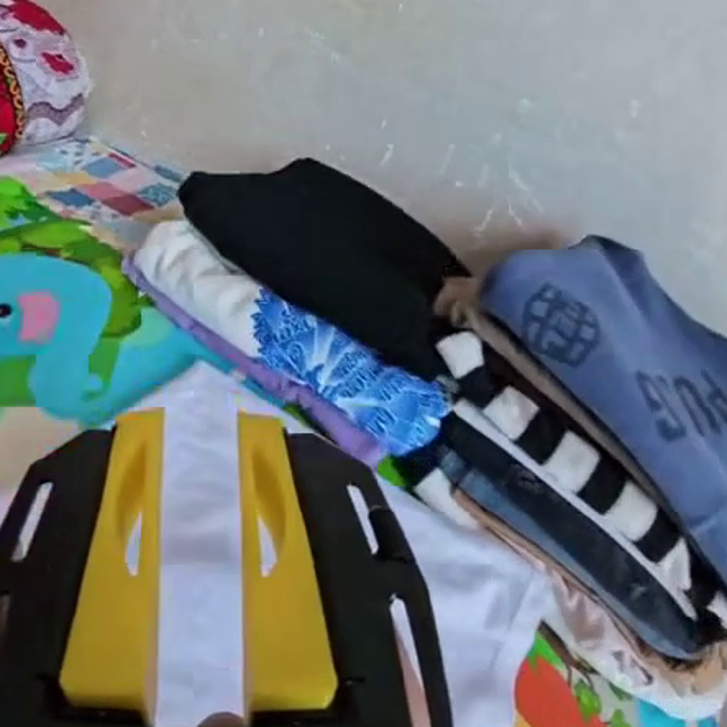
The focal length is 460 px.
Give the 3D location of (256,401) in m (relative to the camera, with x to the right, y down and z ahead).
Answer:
(-0.144, 0.050, 0.616)

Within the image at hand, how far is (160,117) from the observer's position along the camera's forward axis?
1.013 meters

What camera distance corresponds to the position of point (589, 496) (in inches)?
20.43

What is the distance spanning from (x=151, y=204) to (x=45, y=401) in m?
0.679

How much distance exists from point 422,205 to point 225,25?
58.7 centimetres

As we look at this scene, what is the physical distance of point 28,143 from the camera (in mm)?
879

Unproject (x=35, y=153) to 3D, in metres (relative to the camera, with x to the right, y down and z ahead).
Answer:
(-0.785, -0.582, 0.920)

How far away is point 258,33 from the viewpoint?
2.836 ft

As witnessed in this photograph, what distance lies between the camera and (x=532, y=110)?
794 millimetres

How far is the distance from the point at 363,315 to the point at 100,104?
3.396 ft

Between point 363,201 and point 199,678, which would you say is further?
point 363,201

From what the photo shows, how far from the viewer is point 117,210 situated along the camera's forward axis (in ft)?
2.966

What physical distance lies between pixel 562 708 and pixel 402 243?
2.445 ft

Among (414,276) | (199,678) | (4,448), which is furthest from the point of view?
(414,276)

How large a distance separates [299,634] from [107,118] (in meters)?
1.382

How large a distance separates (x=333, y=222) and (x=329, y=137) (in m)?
0.312

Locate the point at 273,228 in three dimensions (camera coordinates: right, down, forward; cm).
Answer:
(-12.2, -19.7, 65.4)

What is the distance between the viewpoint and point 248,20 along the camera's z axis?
0.853 meters

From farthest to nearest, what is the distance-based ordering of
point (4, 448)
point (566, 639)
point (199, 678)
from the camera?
point (566, 639) → point (4, 448) → point (199, 678)

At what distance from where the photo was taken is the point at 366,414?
1.840 feet

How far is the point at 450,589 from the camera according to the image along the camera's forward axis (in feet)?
1.798

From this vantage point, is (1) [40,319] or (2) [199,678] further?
(1) [40,319]
